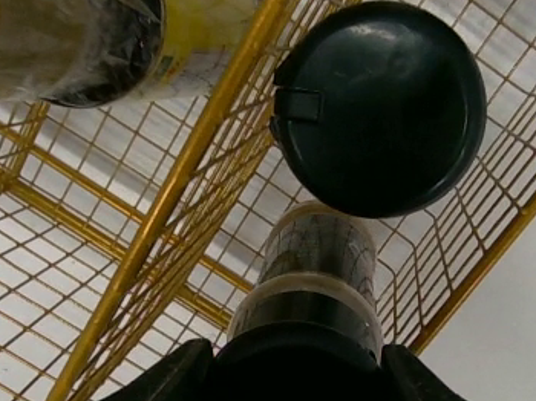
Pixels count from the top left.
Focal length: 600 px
**The yellow-filled bottle at <5, 2> closer than 7 centimetres to the fingertips?**
No

**Robot self-check: advance 3 centimetres in gripper direction; still short of the small dark jar at <300, 277>?**
No

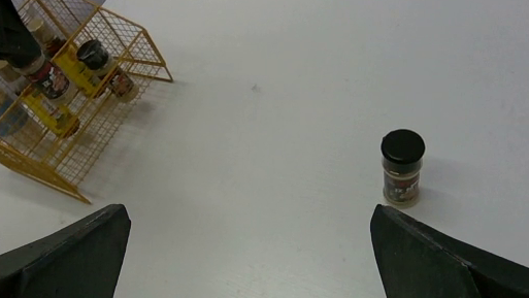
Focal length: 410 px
**The lone jar at <402, 165> closer than 37 centimetres to the fingertips?**
Yes

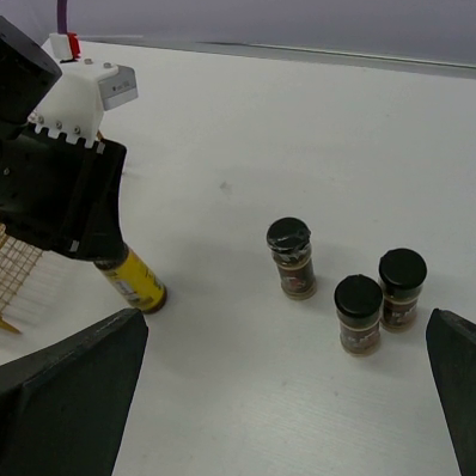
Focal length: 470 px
**The jars closer than 23 centimetres to the fingertips?**
No

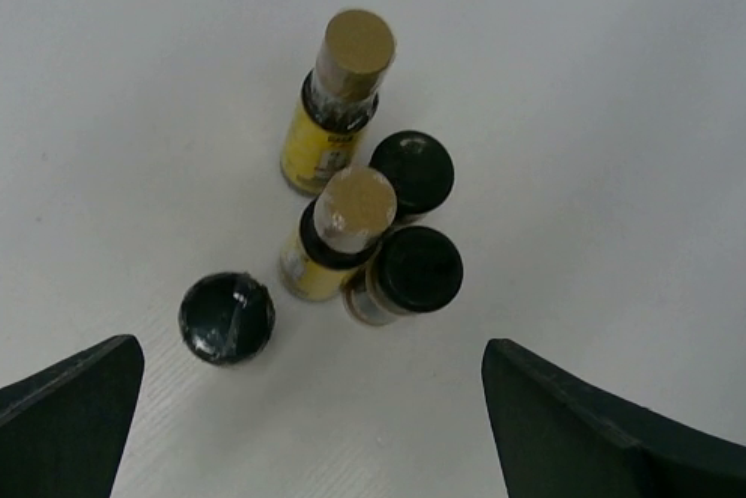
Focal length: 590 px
**The others at <337, 236> closer than 3.3 centimetres to the fingertips?**
No

